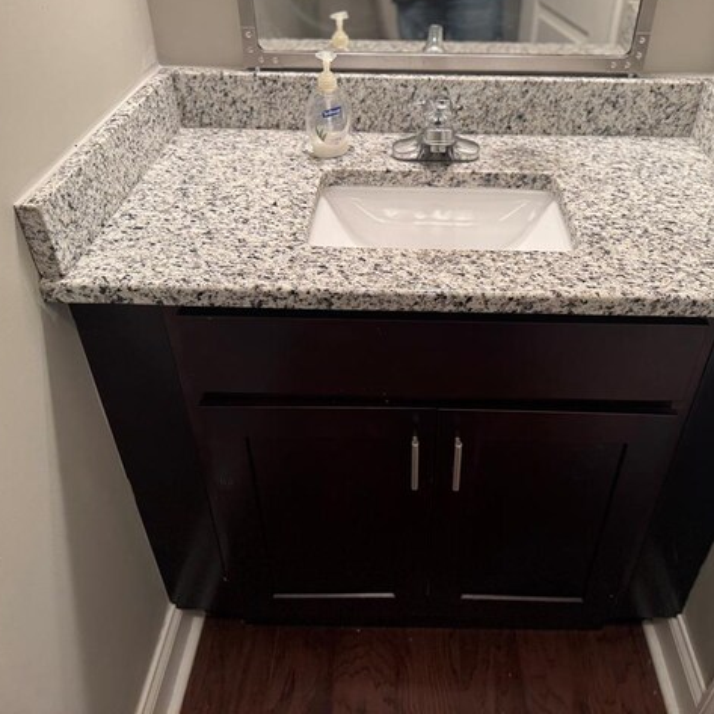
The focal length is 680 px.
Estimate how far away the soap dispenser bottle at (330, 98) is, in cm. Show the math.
Opposite edges: (328, 50), (328, 159)
True size ≈ 17.5 cm
Size in the image = 159 - 50 = 109 px
Depth = focal length * true size / size in the image = 680 * 17.5 / 109 = 109.2 cm
